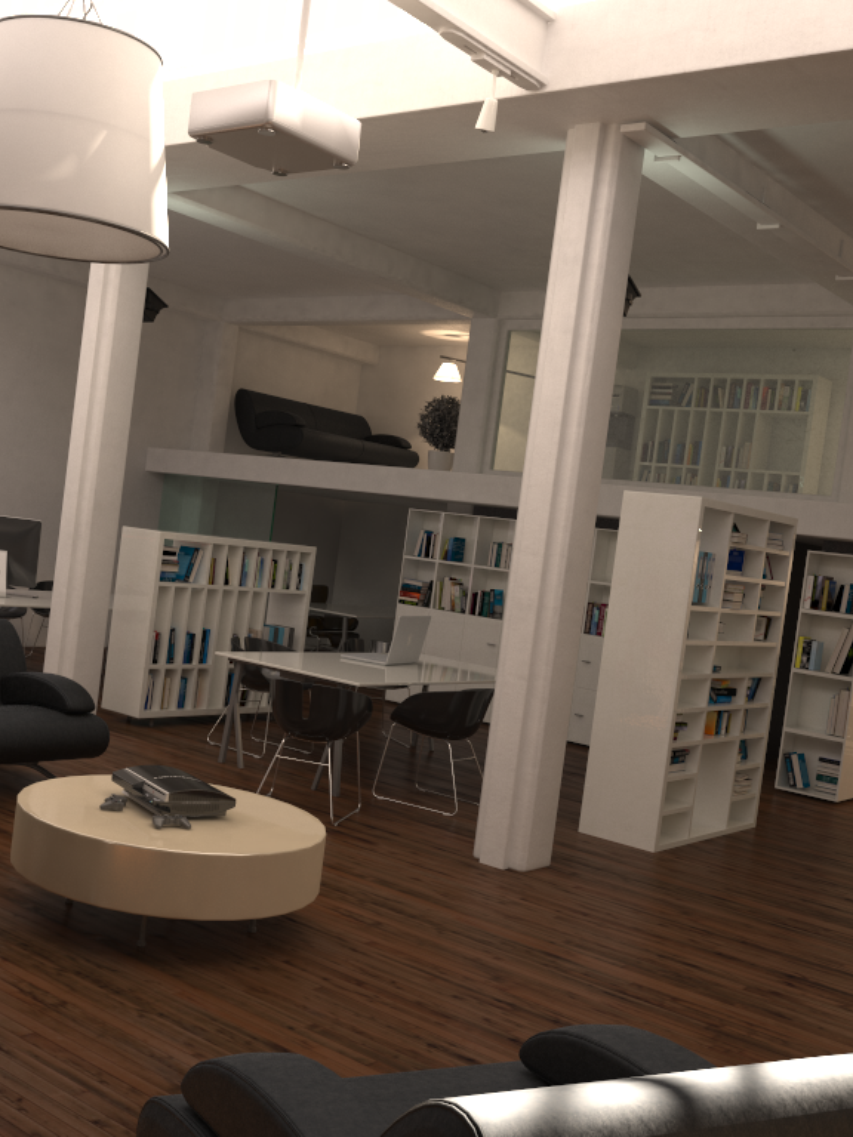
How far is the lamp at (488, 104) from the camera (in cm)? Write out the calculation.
Endpoints: (496, 73), (479, 130)
Real size ≈ 35.7 cm
Size in the image = √((496 − 479)² + (130 − 73)²) = 59 px
Focal length ≈ 1310 px
Depth = focal length × real size ÷ size in the image = 1310 × 35.7 ÷ 59 = 792.7 cm
